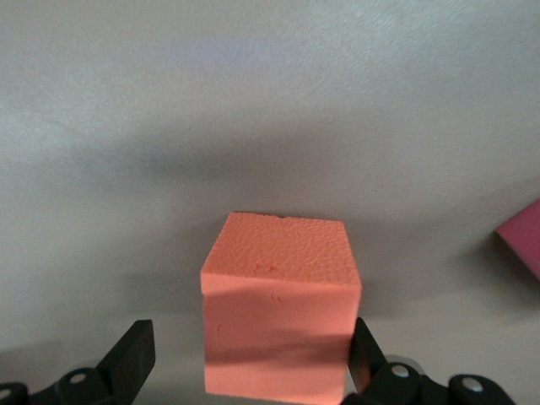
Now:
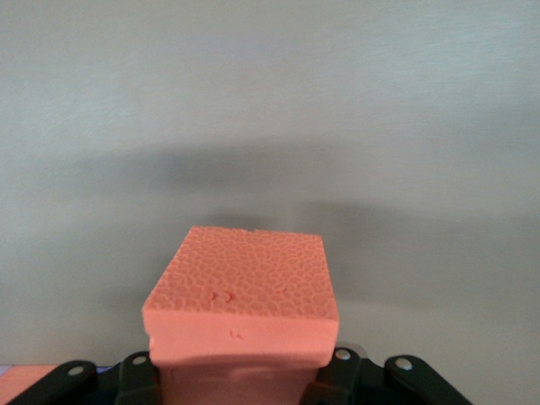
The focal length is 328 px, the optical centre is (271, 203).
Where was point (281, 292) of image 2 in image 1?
moved
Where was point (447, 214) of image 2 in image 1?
[214, 148]
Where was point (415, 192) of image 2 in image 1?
[167, 127]
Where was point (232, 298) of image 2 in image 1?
moved
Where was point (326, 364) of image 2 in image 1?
on the gripper
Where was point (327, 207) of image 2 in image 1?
[77, 165]
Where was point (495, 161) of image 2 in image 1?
[246, 66]
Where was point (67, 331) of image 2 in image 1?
out of view
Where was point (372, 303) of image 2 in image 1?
[170, 273]
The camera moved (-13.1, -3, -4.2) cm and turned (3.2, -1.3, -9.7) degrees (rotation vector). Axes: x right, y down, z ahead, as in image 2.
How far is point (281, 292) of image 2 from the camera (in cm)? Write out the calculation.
In image 1: it moved, so can't triangulate
Depth ≈ 10.5 cm
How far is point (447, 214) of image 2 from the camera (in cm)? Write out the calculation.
In image 1: (214, 148)
Lens distortion: small
Corrected for the turn = (214, 148) rotated by (-3.2, 1.3, 9.7) degrees = (230, 159)
Parallax in x = 230 − 447 = -217 px
Pixels from centre = 230 − 271 = -41 px
Depth = (focal length × move right − pixels from centre × move ahead) / parallax = (328 × (-13.1) − (-41) × (-4.2)) / (-217) = (-4296.8 − 172.2) / (-217) = -4469 / (-217) = 20.6 cm
